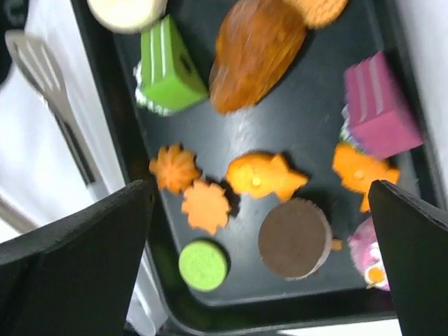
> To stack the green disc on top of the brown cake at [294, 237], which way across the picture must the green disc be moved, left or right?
Right.
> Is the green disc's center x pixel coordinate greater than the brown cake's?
No.
